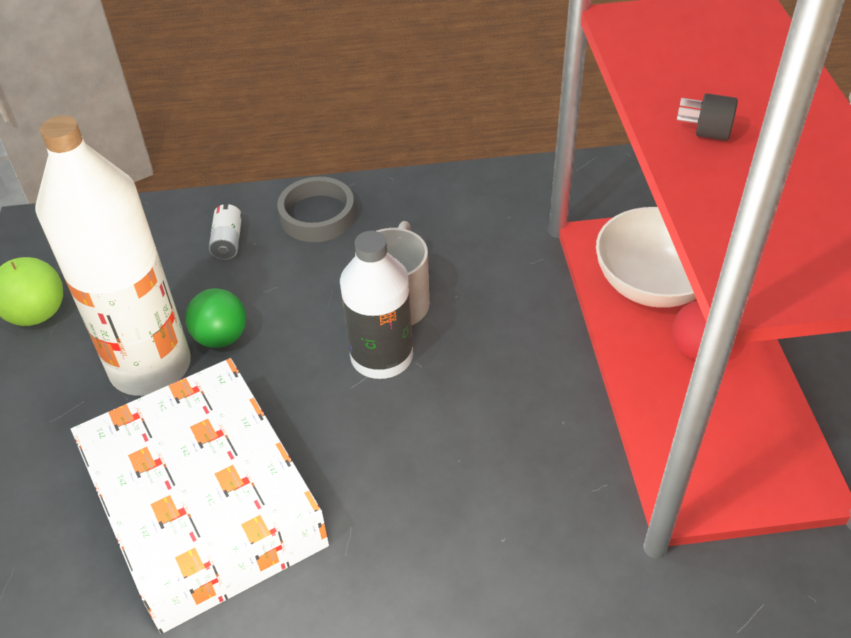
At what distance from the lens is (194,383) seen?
3.062 ft

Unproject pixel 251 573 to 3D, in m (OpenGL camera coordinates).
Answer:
(-0.152, -0.223, -0.844)

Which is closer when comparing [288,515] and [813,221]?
[813,221]

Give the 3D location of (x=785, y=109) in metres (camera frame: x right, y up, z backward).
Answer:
(0.188, 0.109, -0.505)

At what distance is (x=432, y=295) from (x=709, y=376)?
46.4 centimetres

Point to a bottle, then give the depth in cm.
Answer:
(376, 309), 93.1 cm

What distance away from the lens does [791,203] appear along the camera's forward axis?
73.4cm

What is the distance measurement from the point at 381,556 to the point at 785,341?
19.27 inches

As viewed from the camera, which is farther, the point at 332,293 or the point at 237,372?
the point at 332,293

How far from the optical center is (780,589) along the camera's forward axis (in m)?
0.843

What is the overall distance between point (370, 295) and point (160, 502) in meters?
0.268

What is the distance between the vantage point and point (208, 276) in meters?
1.120

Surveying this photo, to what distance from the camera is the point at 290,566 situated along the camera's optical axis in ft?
2.855

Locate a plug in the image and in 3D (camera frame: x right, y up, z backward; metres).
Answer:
[710,115], at (0.226, 0.161, -0.766)

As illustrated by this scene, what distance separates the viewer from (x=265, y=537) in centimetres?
82.0

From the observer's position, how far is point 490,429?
965mm

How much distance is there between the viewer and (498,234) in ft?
3.780

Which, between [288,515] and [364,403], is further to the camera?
[364,403]

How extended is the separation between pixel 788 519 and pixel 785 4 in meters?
2.791
